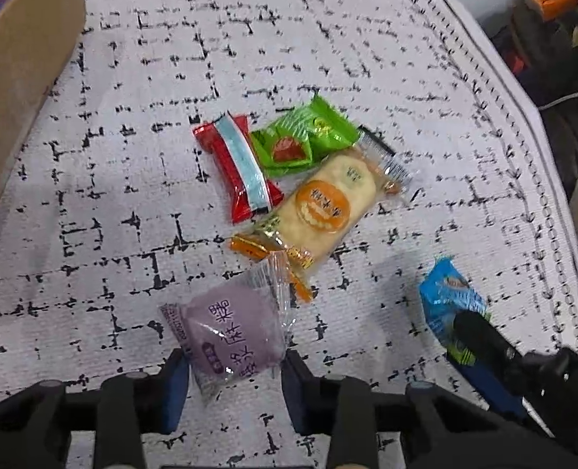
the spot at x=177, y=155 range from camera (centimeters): 23.1
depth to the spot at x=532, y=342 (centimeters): 28.1
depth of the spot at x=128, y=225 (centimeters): 20.7
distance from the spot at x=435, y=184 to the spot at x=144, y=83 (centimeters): 22.1
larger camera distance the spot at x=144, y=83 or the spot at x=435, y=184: spot at x=435, y=184
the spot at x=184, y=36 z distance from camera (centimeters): 26.7
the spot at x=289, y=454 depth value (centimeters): 18.9
